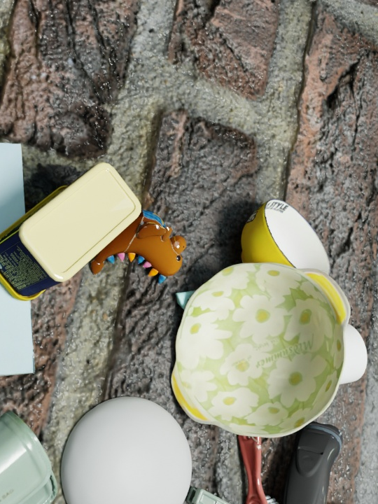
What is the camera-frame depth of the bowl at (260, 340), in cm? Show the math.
Edges: (175, 350), (346, 350)
Physical size across the view ≈ 19.1 cm
Apparent size = 346 - 175 = 171 px
Focal length ≈ 640 px
Depth = focal length * physical size / apparent size = 640 * 19.1 / 171 = 71.5 cm
